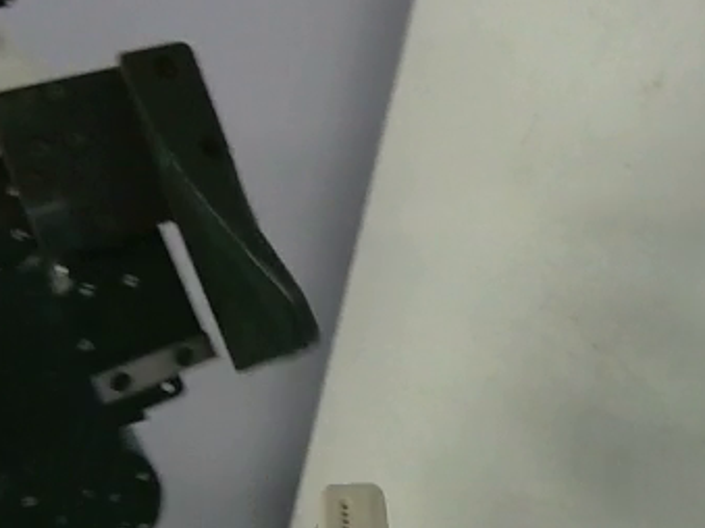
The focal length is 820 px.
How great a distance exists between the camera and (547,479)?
43.2 cm

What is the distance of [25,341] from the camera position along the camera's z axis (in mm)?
213

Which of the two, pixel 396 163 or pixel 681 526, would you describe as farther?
pixel 396 163

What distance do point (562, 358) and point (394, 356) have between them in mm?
161

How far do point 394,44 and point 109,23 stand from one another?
0.223m

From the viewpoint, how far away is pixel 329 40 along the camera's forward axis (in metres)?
0.685

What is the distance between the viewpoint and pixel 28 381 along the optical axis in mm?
214

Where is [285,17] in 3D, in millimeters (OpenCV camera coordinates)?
(-51, -194, 668)

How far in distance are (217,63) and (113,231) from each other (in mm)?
472

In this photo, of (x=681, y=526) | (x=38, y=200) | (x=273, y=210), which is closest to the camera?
(x=38, y=200)

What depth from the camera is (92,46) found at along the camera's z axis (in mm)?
620

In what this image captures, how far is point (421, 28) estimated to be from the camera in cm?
55.2

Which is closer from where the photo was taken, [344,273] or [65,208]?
[65,208]

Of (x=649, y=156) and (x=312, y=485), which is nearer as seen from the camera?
(x=649, y=156)

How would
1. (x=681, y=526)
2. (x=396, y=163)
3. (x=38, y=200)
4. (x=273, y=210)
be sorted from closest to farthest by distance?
(x=38, y=200), (x=681, y=526), (x=396, y=163), (x=273, y=210)

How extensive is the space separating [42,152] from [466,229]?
324 millimetres

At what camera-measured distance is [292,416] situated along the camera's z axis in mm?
772

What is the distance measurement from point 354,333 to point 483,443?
0.538ft

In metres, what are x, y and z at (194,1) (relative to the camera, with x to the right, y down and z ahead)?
(-0.117, -0.197, 0.642)

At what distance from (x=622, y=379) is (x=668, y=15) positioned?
17.5 centimetres

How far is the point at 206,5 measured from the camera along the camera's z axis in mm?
651

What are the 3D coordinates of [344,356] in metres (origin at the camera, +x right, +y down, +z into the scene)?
(-0.005, 0.071, 0.625)

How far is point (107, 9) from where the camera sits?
61.6cm
